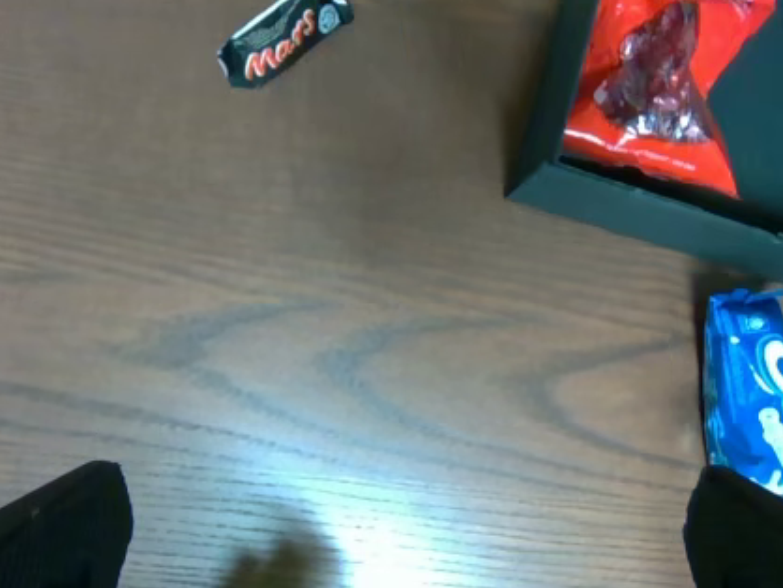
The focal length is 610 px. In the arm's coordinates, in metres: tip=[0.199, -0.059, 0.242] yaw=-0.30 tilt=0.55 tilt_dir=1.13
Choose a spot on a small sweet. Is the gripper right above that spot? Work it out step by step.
Small sweet: at (289, 29)
Going straight down, the gripper lands at: (361, 381)
Error right in the picture ≈ -0.043 m
Error up in the picture ≈ 0.194 m
Picture right, in the arm's axes = (cos(yaw), sin(yaw)) = (cos(-0.30), sin(-0.30)) = (0.955, -0.296)
Picture up, in the arm's axes = (-sin(yaw), cos(yaw)) = (0.296, 0.955)
Move = error right × picture right + error up × picture up = -0.043 × (0.955, -0.296) + 0.194 × (0.296, 0.955) = (0.016, 0.198) m
Goal = tip + move = (0.199, -0.059) + (0.016, 0.198) = (0.215, 0.139) m
Distance to move = √(0.016² + 0.198²) = 0.199 m
Lined up (within 0.02 m)? 0.199 ≥ 0.02, so no
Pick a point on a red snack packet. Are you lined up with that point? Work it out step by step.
Red snack packet: at (688, 0)
Going straight down, the gripper lands at: (361, 381)
Error right in the picture ≈ 0.174 m
Error up in the picture ≈ 0.210 m
Picture right, in the arm's axes = (cos(yaw), sin(yaw)) = (cos(-0.30), sin(-0.30)) = (0.955, -0.296)
Picture up, in the arm's axes = (-sin(yaw), cos(yaw)) = (0.296, 0.955)
Move = error right × picture right + error up × picture up = 0.174 × (0.955, -0.296) + 0.210 × (0.296, 0.955) = (0.228, 0.149) m
Goal = tip + move = (0.199, -0.059) + (0.228, 0.149) = (0.427, 0.090) m
Distance to move = √(0.228² + 0.149²) = 0.272 m
Lined up (within 0.02 m)? 0.272 ≥ 0.02, so no
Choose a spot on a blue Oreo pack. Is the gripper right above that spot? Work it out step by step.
Blue Oreo pack: at (750, 401)
Going straight down, the gripper lands at: (361, 381)
Error right in the picture ≈ 0.207 m
Error up in the picture ≈ -0.008 m
Picture right, in the arm's axes = (cos(yaw), sin(yaw)) = (cos(-0.30), sin(-0.30)) = (0.955, -0.296)
Picture up, in the arm's axes = (-sin(yaw), cos(yaw)) = (0.296, 0.955)
Move = error right × picture right + error up × picture up = 0.207 × (0.955, -0.296) + (-0.008) × (0.296, 0.955) = (0.195, -0.069) m
Goal = tip + move = (0.199, -0.059) + (0.195, -0.069) = (0.394, -0.128) m
Distance to move = √(0.195² + (-0.069)²) = 0.207 m
Lined up (within 0.02 m)? 0.207 ≥ 0.02, so no
